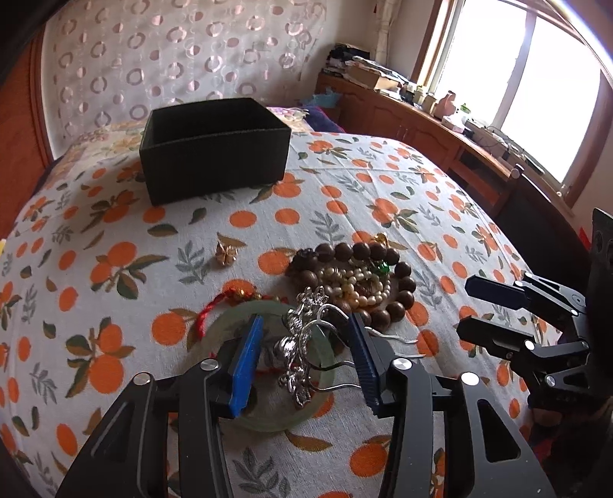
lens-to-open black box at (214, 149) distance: 159 millimetres.
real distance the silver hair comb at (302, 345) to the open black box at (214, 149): 153 millimetres.
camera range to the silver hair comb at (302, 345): 106 millimetres.
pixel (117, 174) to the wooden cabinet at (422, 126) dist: 1475 millimetres.
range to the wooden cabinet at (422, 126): 1121 millimetres.
